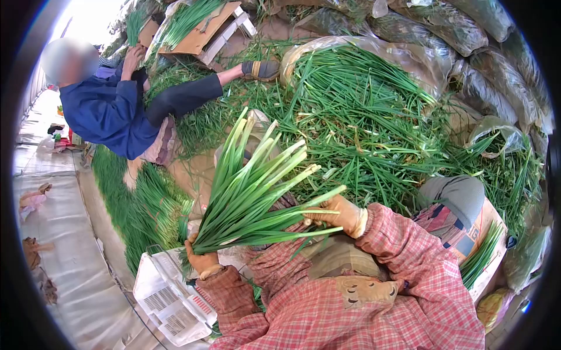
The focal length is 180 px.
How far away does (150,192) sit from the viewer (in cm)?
74.0

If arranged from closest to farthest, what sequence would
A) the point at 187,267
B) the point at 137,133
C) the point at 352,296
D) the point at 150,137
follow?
the point at 352,296 < the point at 187,267 < the point at 137,133 < the point at 150,137

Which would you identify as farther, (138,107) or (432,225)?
(138,107)

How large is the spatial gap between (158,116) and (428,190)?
99.8 centimetres

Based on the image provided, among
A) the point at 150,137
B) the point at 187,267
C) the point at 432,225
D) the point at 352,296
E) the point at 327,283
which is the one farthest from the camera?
the point at 150,137

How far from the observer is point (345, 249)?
30.5cm

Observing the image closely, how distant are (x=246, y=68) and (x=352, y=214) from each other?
76.4 cm

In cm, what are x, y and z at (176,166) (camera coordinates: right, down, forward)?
(-64.8, -5.6, 91.2)

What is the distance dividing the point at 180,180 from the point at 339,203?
3.055 ft

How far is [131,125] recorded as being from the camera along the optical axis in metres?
0.559

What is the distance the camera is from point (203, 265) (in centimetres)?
32.7

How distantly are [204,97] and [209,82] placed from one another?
69 millimetres

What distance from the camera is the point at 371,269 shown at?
27.2cm

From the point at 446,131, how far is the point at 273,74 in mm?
882

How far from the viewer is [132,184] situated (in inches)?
39.97

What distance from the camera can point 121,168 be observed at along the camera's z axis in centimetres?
103.2

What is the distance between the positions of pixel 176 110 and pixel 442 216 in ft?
3.078

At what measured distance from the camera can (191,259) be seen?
33.9 cm

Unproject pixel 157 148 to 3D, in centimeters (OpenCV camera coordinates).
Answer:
(-66.8, -13.8, 73.9)

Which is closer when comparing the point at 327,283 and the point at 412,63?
the point at 327,283

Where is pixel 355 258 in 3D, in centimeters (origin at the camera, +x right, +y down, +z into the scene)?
(12.3, 15.1, 28.4)

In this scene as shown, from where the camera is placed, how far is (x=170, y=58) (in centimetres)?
72.6

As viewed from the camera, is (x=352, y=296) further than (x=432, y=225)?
No
